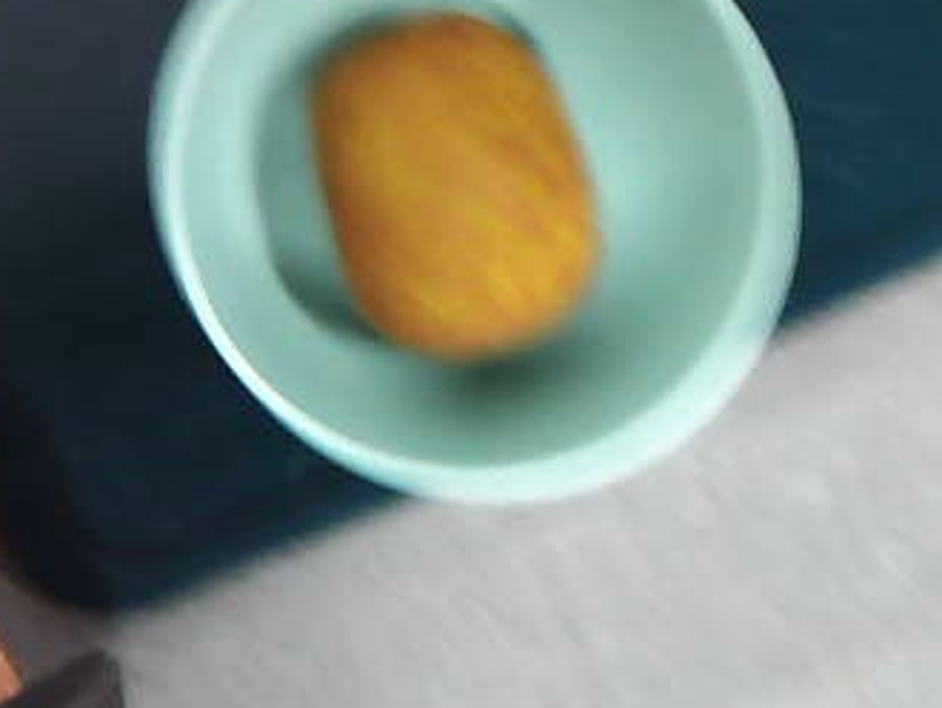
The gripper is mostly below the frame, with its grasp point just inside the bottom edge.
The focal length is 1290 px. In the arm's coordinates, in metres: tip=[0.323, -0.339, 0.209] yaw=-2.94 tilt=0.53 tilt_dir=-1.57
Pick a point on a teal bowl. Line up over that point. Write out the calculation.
Teal bowl: pixel (677, 155)
Spot straight below the gripper: (493, 617)
Offset right in the picture ≈ 0.038 m
Offset up in the picture ≈ 0.101 m
Picture right, in the arm's axes = (cos(yaw), sin(yaw)) = (cos(-2.94), sin(-2.94)) = (-0.980, -0.200)
Picture up, in the arm's axes = (-sin(yaw), cos(yaw)) = (0.200, -0.980)
Move = offset right · picture right + offset up · picture up = 0.038 · (-0.980, -0.200) + 0.101 · (0.200, -0.980) = (-0.017, -0.107) m
Target = tip + move = (0.323, -0.339) + (-0.017, -0.107) = (0.306, -0.446) m
Length of the move = √((-0.017)² + (-0.107)²) = 0.108 m
Lined up before the move (within 0.02 m)? 0.108 ≥ 0.02, so no
